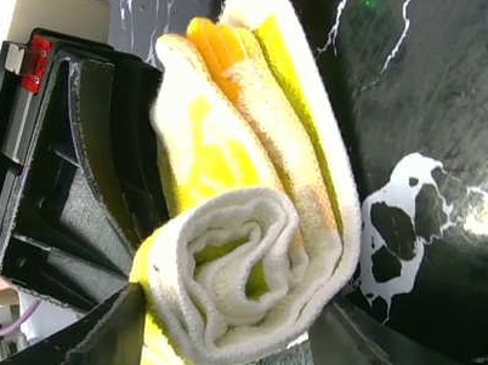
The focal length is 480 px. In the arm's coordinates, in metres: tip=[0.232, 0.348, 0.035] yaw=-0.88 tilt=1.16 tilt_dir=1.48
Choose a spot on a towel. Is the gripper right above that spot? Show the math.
Towel: at (256, 250)
Where the gripper would land: (292, 281)
Offset right in the picture: about 0.019 m (measured in the arm's xy plane; from this camera angle, the point appears left of the landing spot)
Offset up in the picture: about 0.017 m
Picture right, in the arm's axes = (cos(yaw), sin(yaw)) = (cos(-0.88), sin(-0.88)) = (0.637, -0.771)
Picture up, in the arm's axes = (-sin(yaw), cos(yaw)) = (0.771, 0.637)
Move = offset right * picture right + offset up * picture up = 0.019 * (0.637, -0.771) + 0.017 * (0.771, 0.637) = (0.025, -0.004) m
Goal = tip + move = (0.232, 0.348) + (0.025, -0.004) = (0.257, 0.344) m
Distance to move = sqrt(0.025^2 + (-0.004)^2) = 0.025 m
Lined up (within 0.02 m)? 0.025 >= 0.02, so no
